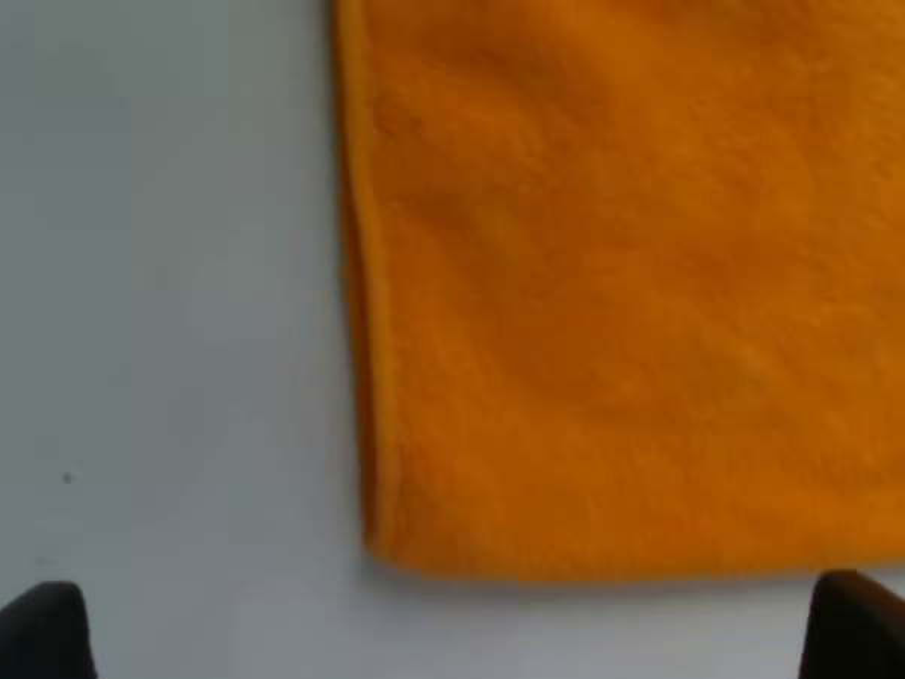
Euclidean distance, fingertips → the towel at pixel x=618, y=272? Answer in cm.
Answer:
around 13 cm
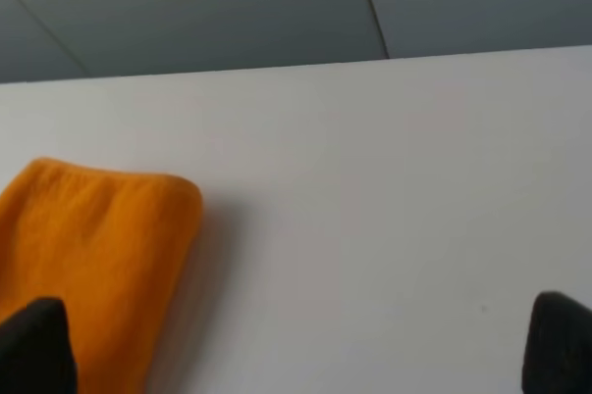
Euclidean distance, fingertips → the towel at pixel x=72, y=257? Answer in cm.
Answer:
around 34 cm
